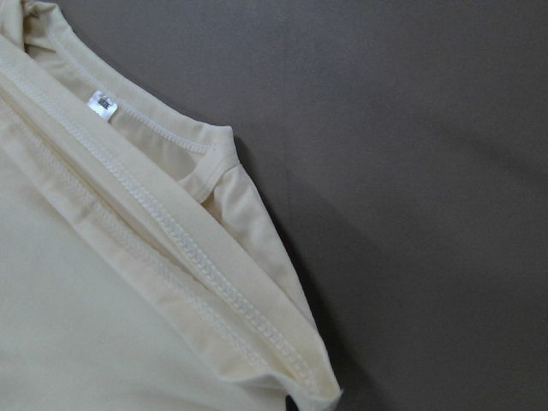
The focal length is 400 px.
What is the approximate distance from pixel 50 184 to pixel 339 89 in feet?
0.563

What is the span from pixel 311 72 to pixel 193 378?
163mm

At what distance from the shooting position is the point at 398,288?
179 millimetres

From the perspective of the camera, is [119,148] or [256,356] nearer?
[256,356]

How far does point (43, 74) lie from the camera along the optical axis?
0.807ft

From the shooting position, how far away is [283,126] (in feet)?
0.654

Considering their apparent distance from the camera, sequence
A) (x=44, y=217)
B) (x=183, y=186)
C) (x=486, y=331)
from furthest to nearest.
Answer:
(x=44, y=217) > (x=183, y=186) > (x=486, y=331)

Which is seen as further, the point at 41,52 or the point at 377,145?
the point at 41,52

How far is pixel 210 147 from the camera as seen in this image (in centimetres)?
20.7

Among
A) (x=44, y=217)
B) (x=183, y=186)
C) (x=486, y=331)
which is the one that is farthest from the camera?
(x=44, y=217)

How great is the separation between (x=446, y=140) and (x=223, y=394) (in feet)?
0.512

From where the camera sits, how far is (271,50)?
203 mm

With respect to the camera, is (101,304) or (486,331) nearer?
(486,331)

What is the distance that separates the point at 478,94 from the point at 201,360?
175 mm

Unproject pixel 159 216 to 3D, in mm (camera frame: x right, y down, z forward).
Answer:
(-58, 6, 200)

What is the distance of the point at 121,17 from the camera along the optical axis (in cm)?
23.3

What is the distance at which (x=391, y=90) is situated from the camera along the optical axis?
0.183 metres

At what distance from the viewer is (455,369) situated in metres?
0.170

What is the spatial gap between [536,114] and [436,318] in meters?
0.096

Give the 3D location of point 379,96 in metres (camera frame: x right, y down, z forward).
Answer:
(0.049, -0.050, 0.185)

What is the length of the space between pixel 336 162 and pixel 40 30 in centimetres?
21.0

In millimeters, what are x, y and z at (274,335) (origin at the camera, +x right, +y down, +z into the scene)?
(0, 57, 172)

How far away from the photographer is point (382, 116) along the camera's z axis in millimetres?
184
